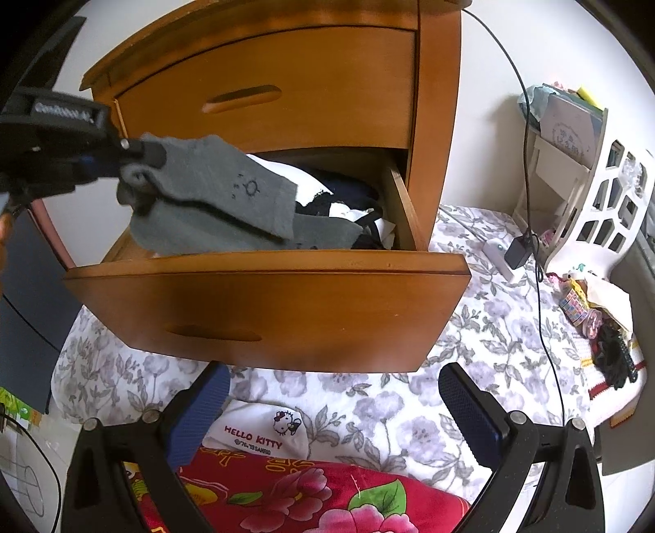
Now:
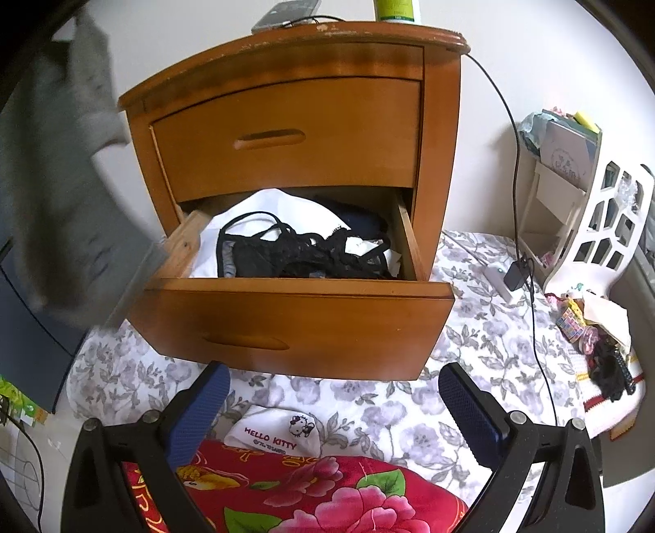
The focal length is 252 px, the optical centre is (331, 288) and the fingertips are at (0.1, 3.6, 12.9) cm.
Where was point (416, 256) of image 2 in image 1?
[414, 224]
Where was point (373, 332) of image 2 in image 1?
[367, 314]
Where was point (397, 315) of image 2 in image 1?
[395, 294]
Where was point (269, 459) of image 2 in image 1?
[252, 462]
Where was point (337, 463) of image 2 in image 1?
[325, 477]
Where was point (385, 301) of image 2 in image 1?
[380, 276]
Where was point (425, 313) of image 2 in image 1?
[431, 291]
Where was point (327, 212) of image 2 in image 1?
[307, 176]
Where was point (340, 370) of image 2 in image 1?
[330, 361]
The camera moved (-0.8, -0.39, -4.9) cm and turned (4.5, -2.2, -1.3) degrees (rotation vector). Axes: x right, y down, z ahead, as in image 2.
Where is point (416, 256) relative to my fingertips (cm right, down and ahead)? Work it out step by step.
In image 1: (414, 224)
Lens distortion: too large to triangulate
Depth: about 26.8 cm
Right of the camera: about 9.4 cm
Down from the camera: about -3.7 cm
From the fingertips = (right, down, depth) - fingertips = (9.4, -3.7, 26.8) - (0.1, 3.6, 12.9) = (9.3, -7.3, 13.9) cm
Between the fingers? no
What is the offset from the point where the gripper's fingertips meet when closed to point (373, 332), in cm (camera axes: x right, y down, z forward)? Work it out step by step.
In image 1: (367, 314)
Lens distortion: small
With the camera's turn undone = (367, 314) rotated by (-4.5, 2.2, 1.3) degrees = (377, 335)
Parallax in x = 377 - 373 = 4 px, too small to triangulate
Depth: about 21.4 cm
Right of the camera = (x - centre x) * depth / focal length = (373 - 331) * 21.4 / 252 = 3.6 cm
Down from the camera = (y - centre y) * depth / focal length = (332 - 288) * 21.4 / 252 = 3.7 cm
From the fingertips = (right, down, depth) - fingertips = (3.6, 3.7, 21.4) - (0.1, 3.6, 12.9) = (3.5, 0.1, 8.5) cm
Between the fingers? no
